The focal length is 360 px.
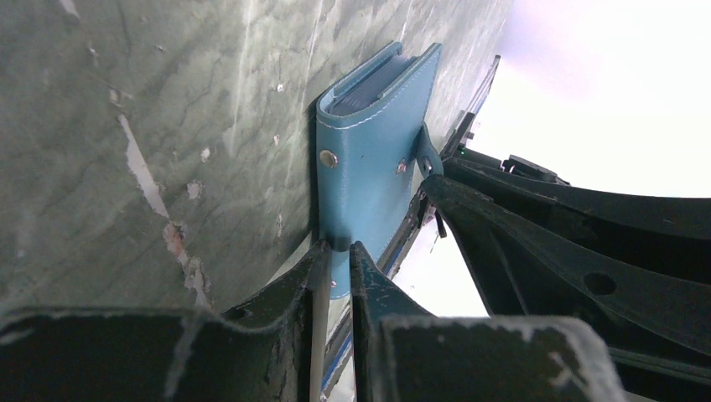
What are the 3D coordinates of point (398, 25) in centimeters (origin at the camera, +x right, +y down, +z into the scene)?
(1.9, -7.7, 15.6)

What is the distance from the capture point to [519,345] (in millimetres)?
32

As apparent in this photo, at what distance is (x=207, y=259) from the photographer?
0.321 ft

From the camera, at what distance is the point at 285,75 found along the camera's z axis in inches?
3.85

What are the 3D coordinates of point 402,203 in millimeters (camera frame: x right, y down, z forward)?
(28, 0, 214)

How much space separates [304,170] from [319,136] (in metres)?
0.02

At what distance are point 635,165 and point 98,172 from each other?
2.631 ft

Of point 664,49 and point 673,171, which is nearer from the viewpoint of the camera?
point 664,49

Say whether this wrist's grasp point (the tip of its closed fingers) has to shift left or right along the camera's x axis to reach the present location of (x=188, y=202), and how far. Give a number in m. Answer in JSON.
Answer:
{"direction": "left", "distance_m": 0.032}

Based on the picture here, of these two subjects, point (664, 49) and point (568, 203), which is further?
point (664, 49)

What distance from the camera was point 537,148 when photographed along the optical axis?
28.09 inches

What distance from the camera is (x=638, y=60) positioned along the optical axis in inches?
21.49

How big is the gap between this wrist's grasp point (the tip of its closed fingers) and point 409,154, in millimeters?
67

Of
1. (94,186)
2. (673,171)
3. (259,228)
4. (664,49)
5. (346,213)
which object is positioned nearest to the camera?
(94,186)

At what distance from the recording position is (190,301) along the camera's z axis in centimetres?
9.9

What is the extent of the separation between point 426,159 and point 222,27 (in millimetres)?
133

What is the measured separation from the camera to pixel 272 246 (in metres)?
0.13

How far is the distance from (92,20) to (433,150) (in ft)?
0.51

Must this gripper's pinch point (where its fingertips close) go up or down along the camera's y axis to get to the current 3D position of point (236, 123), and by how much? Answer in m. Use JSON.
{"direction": "up", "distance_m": 0.037}

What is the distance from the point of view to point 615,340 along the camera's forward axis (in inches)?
4.85

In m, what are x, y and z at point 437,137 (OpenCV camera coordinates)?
(0.084, -0.067, 0.368)

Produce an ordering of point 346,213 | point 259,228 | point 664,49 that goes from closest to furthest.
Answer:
point 259,228, point 346,213, point 664,49

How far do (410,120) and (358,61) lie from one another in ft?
0.14

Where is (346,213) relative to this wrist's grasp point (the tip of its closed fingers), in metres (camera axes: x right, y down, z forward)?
(0.003, -0.014, -0.005)

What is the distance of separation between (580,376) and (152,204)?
0.08m

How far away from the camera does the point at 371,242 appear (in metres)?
0.19
